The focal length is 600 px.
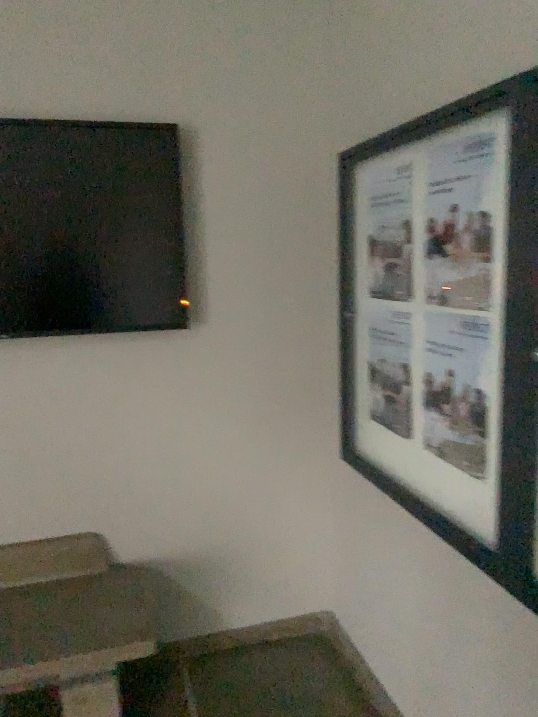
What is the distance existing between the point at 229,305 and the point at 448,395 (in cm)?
101

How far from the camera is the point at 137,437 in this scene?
7.66 feet

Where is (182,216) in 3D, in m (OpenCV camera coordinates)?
(-0.32, -0.50, 2.21)

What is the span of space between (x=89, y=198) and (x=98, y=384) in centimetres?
68

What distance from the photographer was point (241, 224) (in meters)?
2.32

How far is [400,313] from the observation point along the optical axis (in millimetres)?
1872

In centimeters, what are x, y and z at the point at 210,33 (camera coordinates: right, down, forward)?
(-21, -116, 218)

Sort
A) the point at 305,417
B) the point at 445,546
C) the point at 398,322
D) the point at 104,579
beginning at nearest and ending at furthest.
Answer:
the point at 445,546 < the point at 398,322 < the point at 104,579 < the point at 305,417

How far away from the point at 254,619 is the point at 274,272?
150 centimetres

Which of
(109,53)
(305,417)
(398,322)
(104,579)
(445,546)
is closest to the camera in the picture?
(445,546)

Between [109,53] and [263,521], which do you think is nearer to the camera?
[109,53]

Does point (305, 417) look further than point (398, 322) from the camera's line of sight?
Yes

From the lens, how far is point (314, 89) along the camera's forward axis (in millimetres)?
2307

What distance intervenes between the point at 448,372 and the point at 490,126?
632 mm

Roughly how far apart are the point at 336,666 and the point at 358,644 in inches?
5.1

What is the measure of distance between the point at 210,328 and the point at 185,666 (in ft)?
4.49

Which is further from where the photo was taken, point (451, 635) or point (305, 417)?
point (305, 417)

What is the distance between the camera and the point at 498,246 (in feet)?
4.48

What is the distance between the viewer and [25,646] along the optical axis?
1.87 m

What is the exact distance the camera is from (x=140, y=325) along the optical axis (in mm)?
2184

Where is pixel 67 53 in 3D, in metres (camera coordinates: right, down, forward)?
(-0.69, -1.03, 2.06)

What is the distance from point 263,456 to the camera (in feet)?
8.18

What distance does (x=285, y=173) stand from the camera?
7.67 ft
